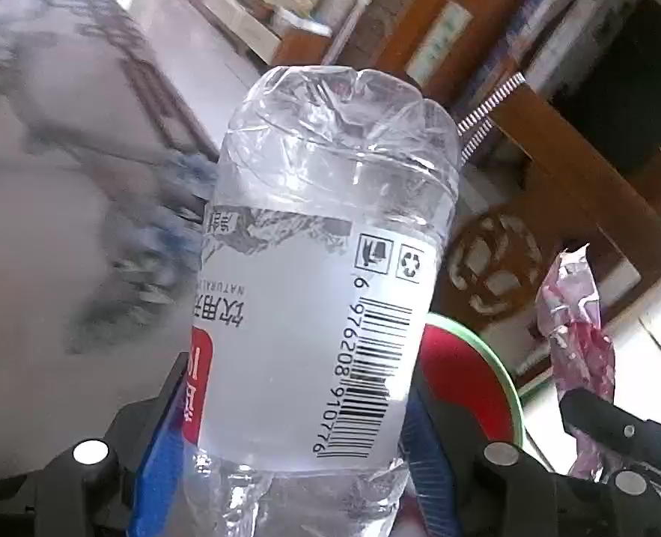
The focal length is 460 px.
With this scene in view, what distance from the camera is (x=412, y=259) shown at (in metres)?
0.095

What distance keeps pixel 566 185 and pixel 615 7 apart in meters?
3.264

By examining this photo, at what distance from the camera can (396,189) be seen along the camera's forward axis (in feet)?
0.313

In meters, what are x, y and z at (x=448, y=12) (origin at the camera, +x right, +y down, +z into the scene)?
(0.627, -1.301, 2.050)

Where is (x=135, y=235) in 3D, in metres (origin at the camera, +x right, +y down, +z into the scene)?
(-0.138, -0.023, 0.305)

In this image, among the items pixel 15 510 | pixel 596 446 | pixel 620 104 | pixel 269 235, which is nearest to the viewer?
pixel 15 510

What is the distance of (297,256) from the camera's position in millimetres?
88

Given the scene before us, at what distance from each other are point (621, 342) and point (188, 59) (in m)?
2.411

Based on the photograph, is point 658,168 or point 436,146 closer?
point 436,146

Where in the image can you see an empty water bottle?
[319, 317]

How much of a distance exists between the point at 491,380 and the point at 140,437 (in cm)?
53.4

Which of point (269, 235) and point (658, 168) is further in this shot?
point (658, 168)

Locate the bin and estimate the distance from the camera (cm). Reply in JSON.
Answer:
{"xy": [476, 385], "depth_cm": 55.5}

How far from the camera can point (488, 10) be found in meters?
1.908

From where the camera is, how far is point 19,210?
0.861 feet

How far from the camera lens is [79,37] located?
44.8 cm

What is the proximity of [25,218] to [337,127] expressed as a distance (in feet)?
0.868

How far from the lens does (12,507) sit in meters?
0.058

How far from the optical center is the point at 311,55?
97.09 inches
